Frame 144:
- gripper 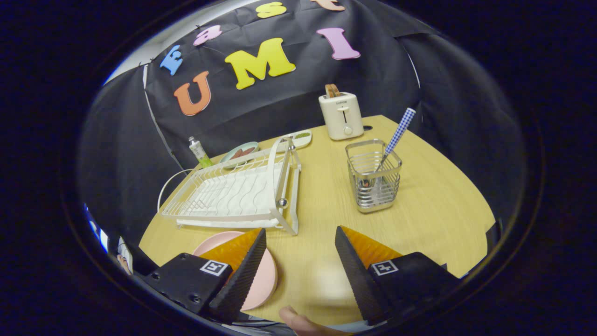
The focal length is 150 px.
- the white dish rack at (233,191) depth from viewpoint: 39.0 cm.
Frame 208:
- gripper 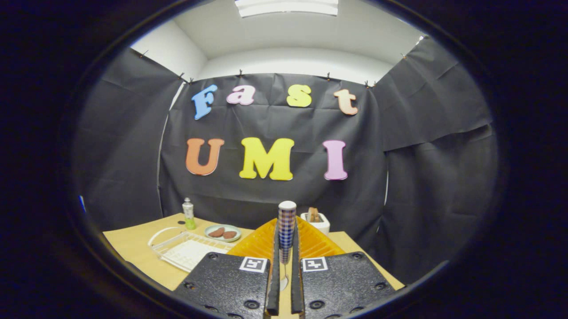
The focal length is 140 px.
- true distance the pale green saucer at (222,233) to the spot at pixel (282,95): 112.4 cm.
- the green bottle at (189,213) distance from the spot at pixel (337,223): 92.9 cm.
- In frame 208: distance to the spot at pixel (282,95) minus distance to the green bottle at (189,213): 40.5 cm.
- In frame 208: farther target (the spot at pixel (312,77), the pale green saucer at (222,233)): The spot at pixel (312,77).
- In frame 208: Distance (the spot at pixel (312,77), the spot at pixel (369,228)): 150.5 cm.
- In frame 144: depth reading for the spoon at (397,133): 17.0 cm.
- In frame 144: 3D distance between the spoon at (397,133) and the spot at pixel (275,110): 69.8 cm.
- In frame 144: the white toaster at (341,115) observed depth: 43.3 cm.
